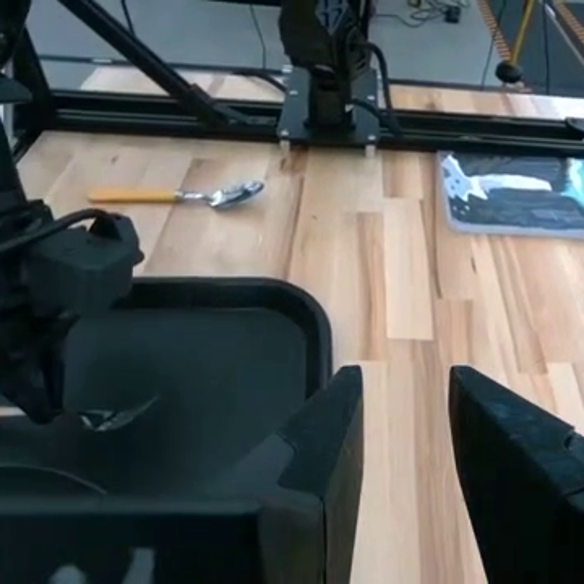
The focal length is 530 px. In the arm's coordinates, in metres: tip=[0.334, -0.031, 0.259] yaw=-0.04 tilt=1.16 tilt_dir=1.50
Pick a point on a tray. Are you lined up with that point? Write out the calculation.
Tray: at (213, 343)
Going straight down, the gripper lands: below the picture
Gap right in the picture ≈ -0.119 m
Gap up in the picture ≈ 0.222 m
Picture right, in the arm's axes = (cos(yaw), sin(yaw)) = (cos(-0.04), sin(-0.04)) = (0.999, -0.040)
Picture up, in the arm's axes = (-sin(yaw), cos(yaw)) = (0.040, 0.999)
Move = gap right * picture right + gap up * picture up = -0.119 * (0.999, -0.040) + 0.222 * (0.040, 0.999) = (-0.110, 0.227) m
Target = tip + move = (0.334, -0.031) + (-0.110, 0.227) = (0.224, 0.196) m
Length of the move = sqrt((-0.110)^2 + 0.227^2) = 0.252 m
Lined up (within 0.02 m)? 0.252 >= 0.02, so no
